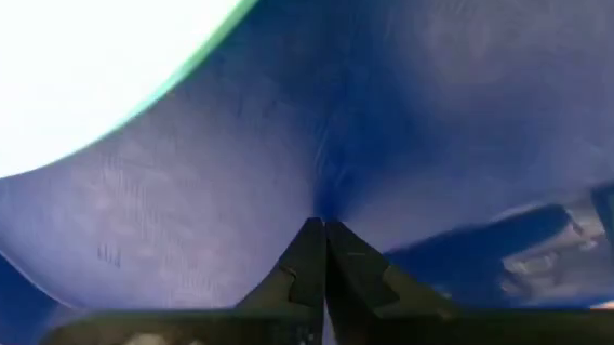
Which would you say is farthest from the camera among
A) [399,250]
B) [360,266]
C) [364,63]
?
[399,250]

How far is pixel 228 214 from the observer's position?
11.9cm

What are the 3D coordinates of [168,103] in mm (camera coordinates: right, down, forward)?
(-42, -21, 105)

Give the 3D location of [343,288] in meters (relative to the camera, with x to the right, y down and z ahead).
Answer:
(0.008, 0.025, 0.077)

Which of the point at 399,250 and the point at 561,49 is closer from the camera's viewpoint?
the point at 561,49

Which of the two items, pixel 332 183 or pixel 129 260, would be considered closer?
pixel 332 183

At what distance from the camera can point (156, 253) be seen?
129mm

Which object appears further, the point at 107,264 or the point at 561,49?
the point at 107,264

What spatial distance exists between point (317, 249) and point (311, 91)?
0.045m

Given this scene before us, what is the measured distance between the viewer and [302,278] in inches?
2.56

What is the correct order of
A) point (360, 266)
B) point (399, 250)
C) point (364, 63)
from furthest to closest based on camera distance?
1. point (399, 250)
2. point (364, 63)
3. point (360, 266)

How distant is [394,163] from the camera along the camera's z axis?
0.349ft

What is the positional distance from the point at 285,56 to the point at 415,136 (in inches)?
1.70

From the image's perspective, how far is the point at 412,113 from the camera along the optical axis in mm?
100

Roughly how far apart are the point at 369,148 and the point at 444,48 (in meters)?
0.033

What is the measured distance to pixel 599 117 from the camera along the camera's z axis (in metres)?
0.094

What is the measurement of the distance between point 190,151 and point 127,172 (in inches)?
0.97

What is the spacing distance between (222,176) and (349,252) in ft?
0.170

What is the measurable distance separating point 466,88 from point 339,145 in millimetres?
37

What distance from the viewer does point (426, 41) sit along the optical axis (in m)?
0.092

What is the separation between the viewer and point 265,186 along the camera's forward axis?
0.114 metres

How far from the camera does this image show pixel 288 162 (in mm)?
109

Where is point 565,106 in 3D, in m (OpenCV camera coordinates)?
(0.068, -0.017, 0.095)
